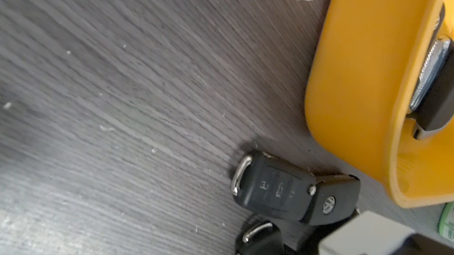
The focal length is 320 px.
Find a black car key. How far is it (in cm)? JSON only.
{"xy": [273, 187], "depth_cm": 18.9}
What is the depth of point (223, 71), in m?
0.168
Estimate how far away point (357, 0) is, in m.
0.173
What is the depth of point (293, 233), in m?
0.235
